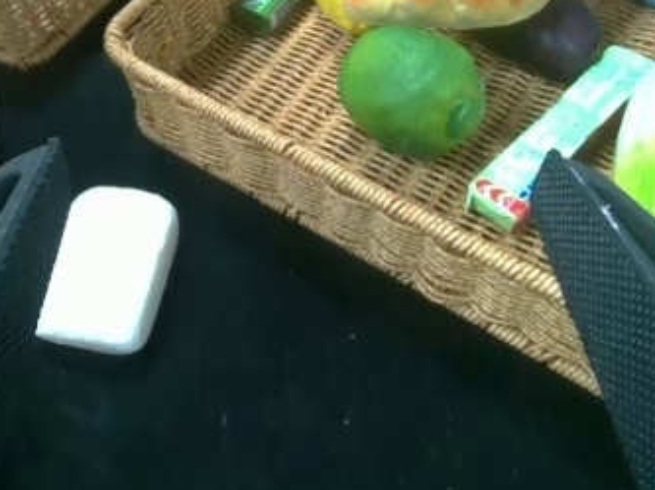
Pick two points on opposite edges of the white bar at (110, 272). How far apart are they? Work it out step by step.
True span ≈ 8.6 cm
Edges: (89, 349), (133, 189)
Apparent span = √((133 - 89)² + (349 - 189)²) = 166 px
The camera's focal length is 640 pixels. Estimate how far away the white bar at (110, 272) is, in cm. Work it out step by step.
Depth = focal length · true span / apparent span = 640 · 8.6 / 166 = 33.2 cm
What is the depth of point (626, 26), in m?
0.38
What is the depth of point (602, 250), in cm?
9.7
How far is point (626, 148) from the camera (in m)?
0.29
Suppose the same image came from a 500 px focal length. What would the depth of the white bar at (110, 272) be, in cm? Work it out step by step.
Depth = focal length · true span / apparent span = 500 · 8.6 / 166 = 25.9 cm
